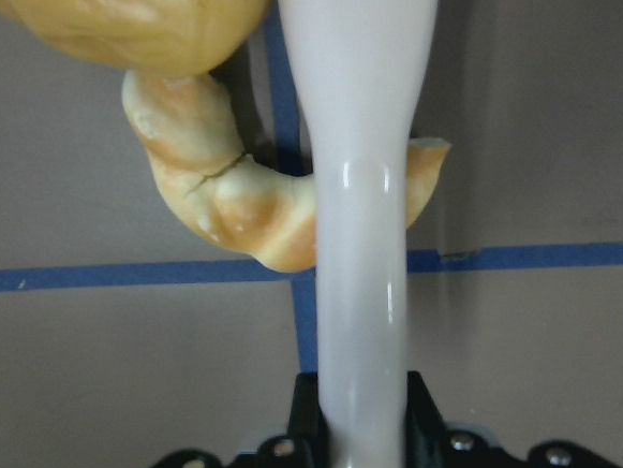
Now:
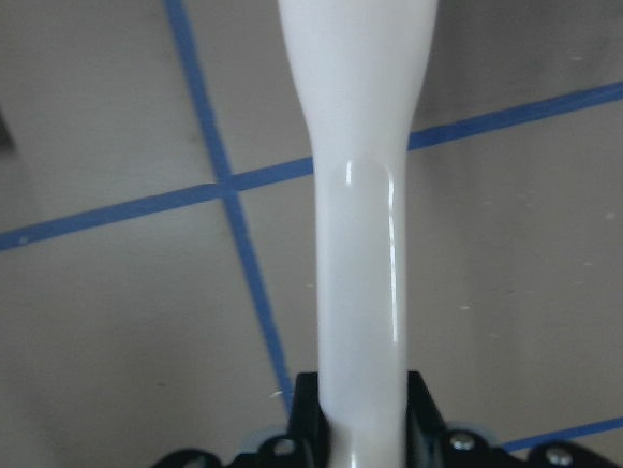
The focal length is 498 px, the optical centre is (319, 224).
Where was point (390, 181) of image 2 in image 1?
moved
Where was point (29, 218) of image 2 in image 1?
[35, 258]
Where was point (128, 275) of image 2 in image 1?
[149, 350]
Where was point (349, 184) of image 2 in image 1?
moved
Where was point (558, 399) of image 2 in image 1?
out of view
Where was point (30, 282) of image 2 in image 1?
[23, 335]
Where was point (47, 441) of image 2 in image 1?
out of view
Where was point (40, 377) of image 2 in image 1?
[16, 445]
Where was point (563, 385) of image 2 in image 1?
out of view
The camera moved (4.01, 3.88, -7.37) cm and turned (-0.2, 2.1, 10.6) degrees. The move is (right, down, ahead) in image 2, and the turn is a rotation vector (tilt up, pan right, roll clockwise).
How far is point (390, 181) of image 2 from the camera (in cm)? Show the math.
Match in image 1: it moved, so can't triangulate
Estimated depth ≈ 11.2 cm
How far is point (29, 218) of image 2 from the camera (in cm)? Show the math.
Match in image 1: (35, 258)
Lens distortion: small
Corrected for the turn = (35, 258) rotated by (0.2, -2.1, -10.6) degrees = (22, 311)
Shift in y = 311 - 218 = 93 px
Pixels from centre = 311 - 224 = 87 px
Depth = (focal length × move down - pixels from centre × move ahead) / shift = (498 × 3.88 - 87 × (-7.37)) / 93 = (1932.24 - (-641.19)) / 93 = 2573.43 / 93 = 27.7 cm
